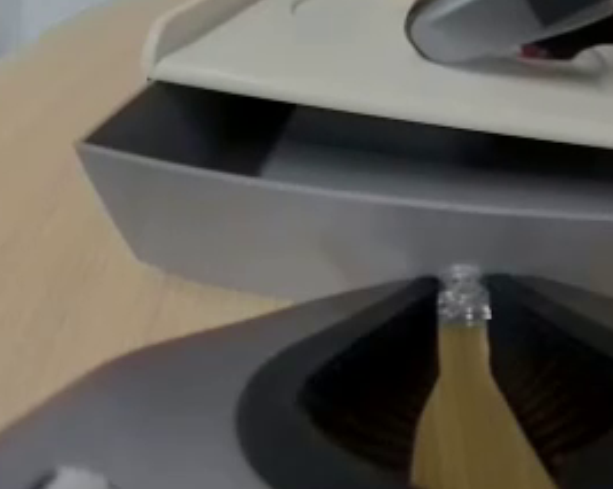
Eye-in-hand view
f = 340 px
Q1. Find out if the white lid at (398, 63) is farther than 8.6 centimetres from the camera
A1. yes

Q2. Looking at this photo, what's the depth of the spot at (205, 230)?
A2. 13 centimetres

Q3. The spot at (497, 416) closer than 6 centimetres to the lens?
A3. no

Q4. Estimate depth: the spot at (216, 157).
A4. 18 centimetres

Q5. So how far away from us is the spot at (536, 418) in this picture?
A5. 8 centimetres

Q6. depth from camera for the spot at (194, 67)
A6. 12 centimetres

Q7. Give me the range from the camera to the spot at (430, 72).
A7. 11 centimetres

